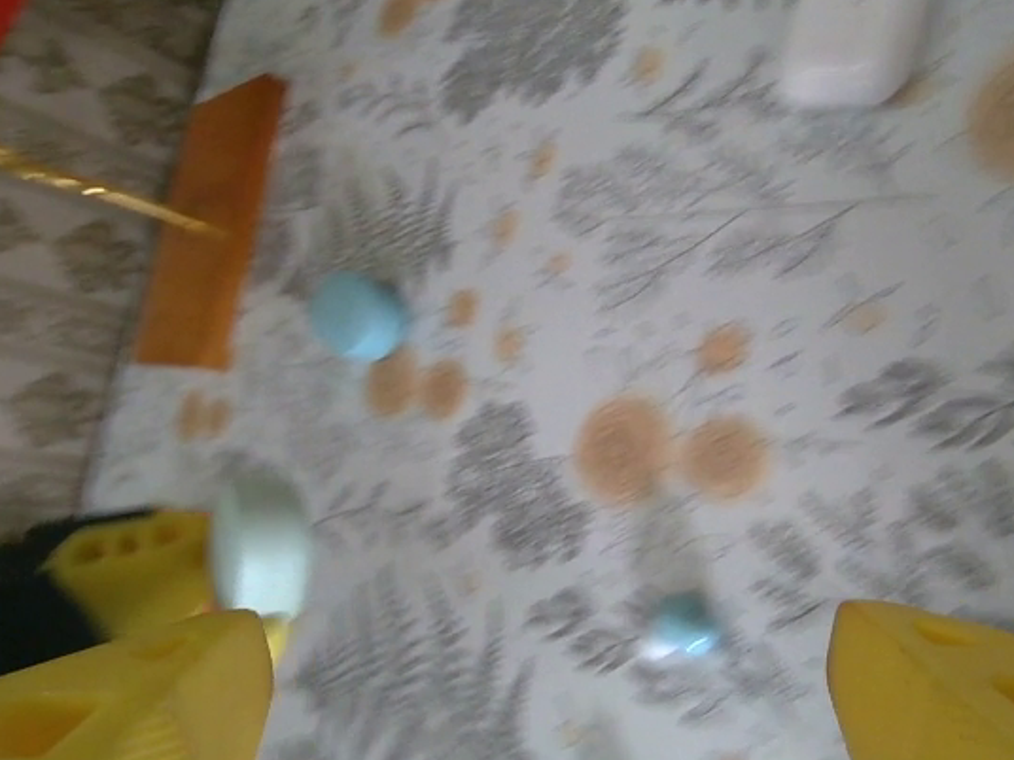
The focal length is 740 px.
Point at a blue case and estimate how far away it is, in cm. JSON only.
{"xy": [358, 314], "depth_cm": 36.3}
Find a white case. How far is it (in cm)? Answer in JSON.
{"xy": [854, 17], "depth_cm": 23.4}
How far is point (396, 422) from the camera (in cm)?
36.7
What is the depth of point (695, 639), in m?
0.233
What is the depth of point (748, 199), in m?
0.268
